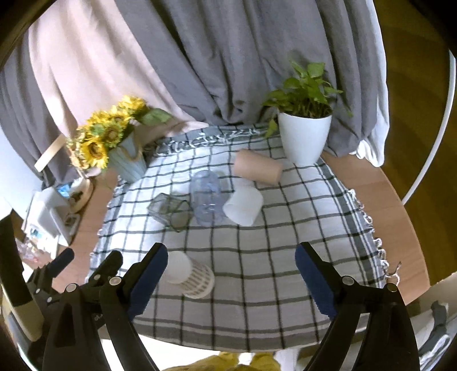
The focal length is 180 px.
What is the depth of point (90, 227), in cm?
45.6
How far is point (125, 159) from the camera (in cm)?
46.5
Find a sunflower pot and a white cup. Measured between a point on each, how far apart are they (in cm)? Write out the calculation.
Sunflower pot: at (126, 157), depth: about 46.2 cm
White cup: at (243, 206), depth: about 32.7 cm
Gap in the image plane: about 37.0 cm
Depth gap = 46.2 - 32.7 = 13.5 cm
Distance = sqrt(gap in the image plane^2 + depth gap^2) = sqrt(37.0^2 + 13.5^2) = 39.4 cm
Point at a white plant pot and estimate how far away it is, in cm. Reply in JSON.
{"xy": [303, 137], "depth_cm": 37.5}
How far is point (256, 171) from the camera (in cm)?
40.6
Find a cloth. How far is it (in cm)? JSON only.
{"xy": [259, 307], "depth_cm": 25.8}
